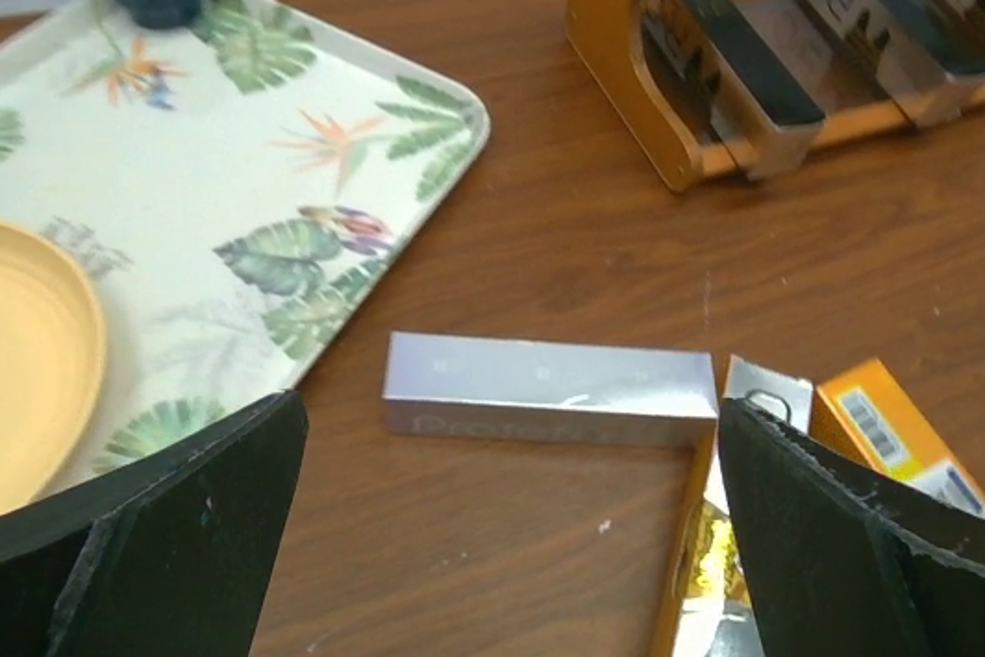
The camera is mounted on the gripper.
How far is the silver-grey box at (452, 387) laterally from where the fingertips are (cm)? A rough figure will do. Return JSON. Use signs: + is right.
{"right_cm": -4}
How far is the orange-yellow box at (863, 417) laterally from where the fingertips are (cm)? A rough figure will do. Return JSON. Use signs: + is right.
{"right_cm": 18}
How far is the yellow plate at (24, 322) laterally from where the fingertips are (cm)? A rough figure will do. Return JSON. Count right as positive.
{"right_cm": -27}
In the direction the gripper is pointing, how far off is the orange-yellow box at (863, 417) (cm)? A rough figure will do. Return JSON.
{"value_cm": 12}
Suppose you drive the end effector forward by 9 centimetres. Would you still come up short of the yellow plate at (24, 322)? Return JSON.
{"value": true}
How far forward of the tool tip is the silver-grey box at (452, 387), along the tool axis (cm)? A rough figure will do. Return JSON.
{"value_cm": 12}
